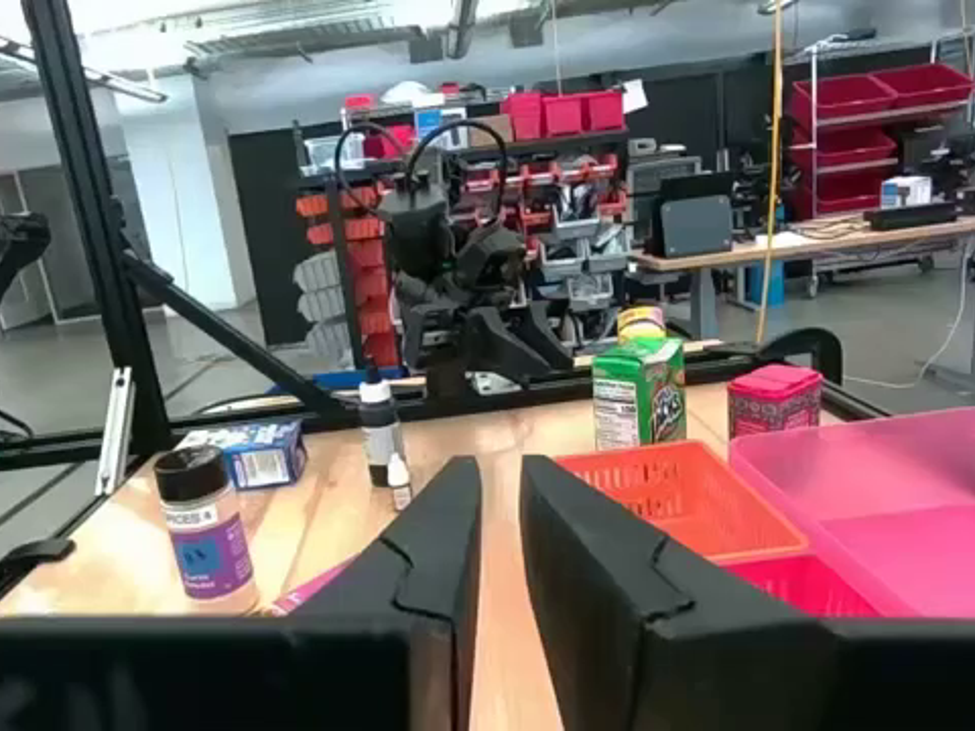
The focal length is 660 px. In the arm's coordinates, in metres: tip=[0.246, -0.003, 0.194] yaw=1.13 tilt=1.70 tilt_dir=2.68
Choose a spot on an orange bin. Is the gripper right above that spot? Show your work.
Orange bin: pixel (677, 486)
Where the gripper would land: below the picture
Error right in the picture ≈ 0.150 m
Error up in the picture ≈ 0.341 m
Picture right, in the arm's axes = (cos(yaw), sin(yaw)) = (cos(1.13), sin(1.13)) = (0.427, 0.904)
Picture up, in the arm's axes = (-sin(yaw), cos(yaw)) = (-0.904, 0.427)
Move = error right * picture right + error up * picture up = 0.150 * (0.427, 0.904) + 0.341 * (-0.904, 0.427) = (-0.244, 0.281) m
New position = tip + move = (0.246, -0.003) + (-0.244, 0.281) = (0.002, 0.278) m
Length of the move = sqrt((-0.244)^2 + 0.281^2) = 0.372 m
Lined up (within 0.02 m)? 0.372 >= 0.02, so no
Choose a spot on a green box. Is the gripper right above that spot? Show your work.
Green box: pixel (640, 417)
Where the gripper would land: below the picture
Error right in the picture ≈ 0.130 m
Error up in the picture ≈ 0.354 m
Picture right, in the arm's axes = (cos(yaw), sin(yaw)) = (cos(1.13), sin(1.13)) = (0.427, 0.904)
Picture up, in the arm's axes = (-sin(yaw), cos(yaw)) = (-0.904, 0.427)
Move = error right * picture right + error up * picture up = 0.130 * (0.427, 0.904) + 0.354 * (-0.904, 0.427) = (-0.265, 0.269) m
New position = tip + move = (0.246, -0.003) + (-0.265, 0.269) = (-0.019, 0.266) m
Length of the move = sqrt((-0.265)^2 + 0.269^2) = 0.378 m
Lined up (within 0.02 m)? 0.378 >= 0.02, so no
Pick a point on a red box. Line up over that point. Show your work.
Red box: pixel (776, 392)
Where the gripper would land: below the picture
Error right in the picture ≈ 0.234 m
Error up in the picture ≈ 0.362 m
Picture right, in the arm's axes = (cos(yaw), sin(yaw)) = (cos(1.13), sin(1.13)) = (0.427, 0.904)
Picture up, in the arm's axes = (-sin(yaw), cos(yaw)) = (-0.904, 0.427)
Move = error right * picture right + error up * picture up = 0.234 * (0.427, 0.904) + 0.362 * (-0.904, 0.427) = (-0.227, 0.366) m
New position = tip + move = (0.246, -0.003) + (-0.227, 0.366) = (0.019, 0.363) m
Length of the move = sqrt((-0.227)^2 + 0.366^2) = 0.431 m
Lined up before the move (within 0.02 m)? 0.431 >= 0.02, so no
